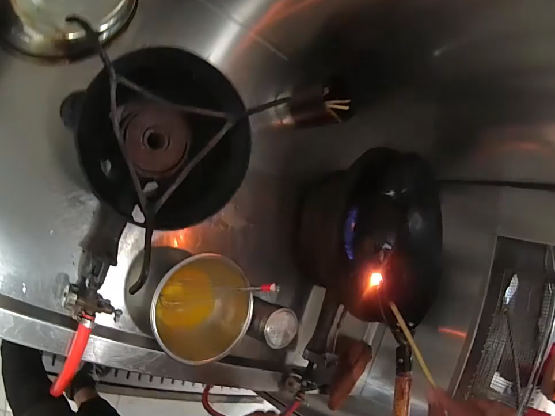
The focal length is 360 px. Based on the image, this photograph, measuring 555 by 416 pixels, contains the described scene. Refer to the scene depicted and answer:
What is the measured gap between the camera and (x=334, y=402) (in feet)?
2.300

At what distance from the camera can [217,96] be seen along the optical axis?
0.438 meters

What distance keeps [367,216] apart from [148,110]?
0.363 meters

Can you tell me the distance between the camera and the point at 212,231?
0.540 metres

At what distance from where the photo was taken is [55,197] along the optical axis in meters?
0.393

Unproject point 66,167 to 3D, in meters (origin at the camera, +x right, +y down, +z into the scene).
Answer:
(-0.271, -0.058, 0.399)

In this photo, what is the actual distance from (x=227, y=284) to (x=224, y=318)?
56 millimetres

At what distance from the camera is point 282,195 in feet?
1.977

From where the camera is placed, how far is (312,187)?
61.7 cm

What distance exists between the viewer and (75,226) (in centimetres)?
40.9

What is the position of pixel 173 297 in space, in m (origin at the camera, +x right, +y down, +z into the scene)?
(-0.146, 0.126, 0.473)

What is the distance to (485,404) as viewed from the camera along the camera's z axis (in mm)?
221

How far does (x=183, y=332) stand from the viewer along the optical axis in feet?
1.556

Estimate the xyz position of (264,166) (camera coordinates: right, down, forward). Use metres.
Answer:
(-0.022, -0.070, 0.596)
